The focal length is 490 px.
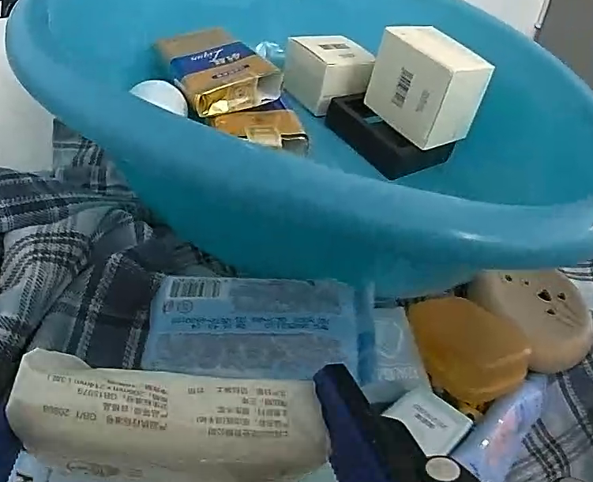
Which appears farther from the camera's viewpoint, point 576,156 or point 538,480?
point 576,156

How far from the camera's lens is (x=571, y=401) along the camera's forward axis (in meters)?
0.224

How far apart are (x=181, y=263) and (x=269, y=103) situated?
140 millimetres

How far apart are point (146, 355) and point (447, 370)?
120 mm

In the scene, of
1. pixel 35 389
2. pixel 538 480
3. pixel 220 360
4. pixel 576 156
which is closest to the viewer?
pixel 35 389

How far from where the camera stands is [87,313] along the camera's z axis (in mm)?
178

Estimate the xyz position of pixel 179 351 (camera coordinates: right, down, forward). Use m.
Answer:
(-0.039, 0.038, 0.160)

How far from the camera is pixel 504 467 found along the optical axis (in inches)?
6.20

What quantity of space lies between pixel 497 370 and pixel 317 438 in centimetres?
11.4

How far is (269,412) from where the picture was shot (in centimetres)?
10.6

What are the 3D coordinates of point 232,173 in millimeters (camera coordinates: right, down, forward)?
(-16, -17, 122)

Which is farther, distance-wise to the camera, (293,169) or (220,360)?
(220,360)

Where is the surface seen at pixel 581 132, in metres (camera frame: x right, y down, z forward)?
(0.176, -0.062, 0.251)

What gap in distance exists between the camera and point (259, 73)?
28.3 cm

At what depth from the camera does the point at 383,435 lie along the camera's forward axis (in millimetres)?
91

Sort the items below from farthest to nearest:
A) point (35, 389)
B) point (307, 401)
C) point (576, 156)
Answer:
point (576, 156) → point (307, 401) → point (35, 389)

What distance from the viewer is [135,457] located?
9.3 centimetres

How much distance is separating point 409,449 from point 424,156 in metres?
0.253

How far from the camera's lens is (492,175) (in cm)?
31.5

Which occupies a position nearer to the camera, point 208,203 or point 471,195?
point 208,203

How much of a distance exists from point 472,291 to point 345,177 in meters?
0.143

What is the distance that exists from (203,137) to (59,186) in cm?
11.8

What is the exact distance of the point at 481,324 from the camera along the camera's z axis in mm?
213
